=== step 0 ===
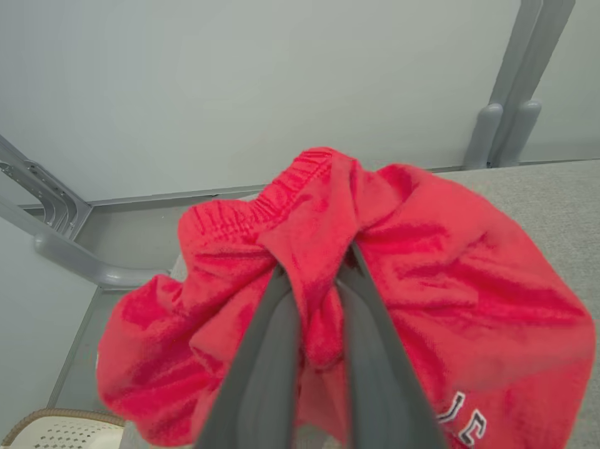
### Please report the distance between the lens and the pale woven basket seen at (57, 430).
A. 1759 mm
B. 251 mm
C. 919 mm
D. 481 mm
D. 481 mm

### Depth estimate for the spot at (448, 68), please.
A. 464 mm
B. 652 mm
A. 464 mm

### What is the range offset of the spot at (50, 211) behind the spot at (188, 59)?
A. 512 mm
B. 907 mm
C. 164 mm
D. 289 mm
D. 289 mm

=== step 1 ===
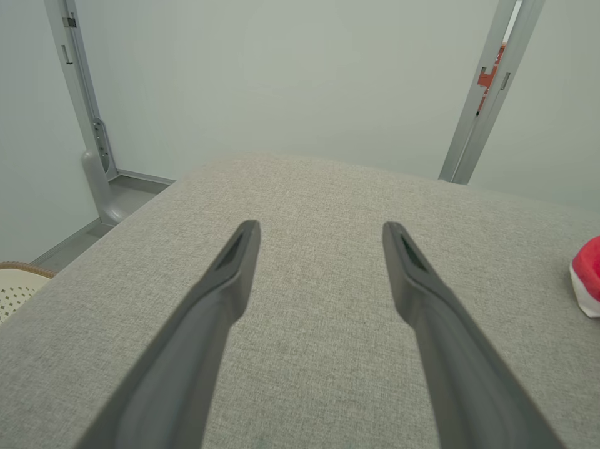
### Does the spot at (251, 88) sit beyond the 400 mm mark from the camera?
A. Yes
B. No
A. Yes

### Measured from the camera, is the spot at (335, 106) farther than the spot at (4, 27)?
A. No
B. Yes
B. Yes

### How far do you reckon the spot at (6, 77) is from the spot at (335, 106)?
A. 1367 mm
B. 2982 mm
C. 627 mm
C. 627 mm

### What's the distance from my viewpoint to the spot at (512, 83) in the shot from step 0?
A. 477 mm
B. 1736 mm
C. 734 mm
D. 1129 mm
A. 477 mm

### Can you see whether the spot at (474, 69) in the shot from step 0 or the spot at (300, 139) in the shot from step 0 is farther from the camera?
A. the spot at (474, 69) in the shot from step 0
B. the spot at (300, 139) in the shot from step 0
B. the spot at (300, 139) in the shot from step 0

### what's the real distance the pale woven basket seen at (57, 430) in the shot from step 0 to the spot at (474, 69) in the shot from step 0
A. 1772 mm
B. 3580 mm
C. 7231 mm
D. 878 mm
D. 878 mm

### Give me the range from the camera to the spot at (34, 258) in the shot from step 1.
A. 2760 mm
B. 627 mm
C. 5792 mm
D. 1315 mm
B. 627 mm

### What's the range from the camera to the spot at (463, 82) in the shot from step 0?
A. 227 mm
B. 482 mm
B. 482 mm

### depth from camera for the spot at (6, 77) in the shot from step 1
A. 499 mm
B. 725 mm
A. 499 mm

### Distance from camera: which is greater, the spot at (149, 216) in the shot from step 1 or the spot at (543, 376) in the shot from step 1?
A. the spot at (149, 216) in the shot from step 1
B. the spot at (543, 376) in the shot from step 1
A. the spot at (149, 216) in the shot from step 1

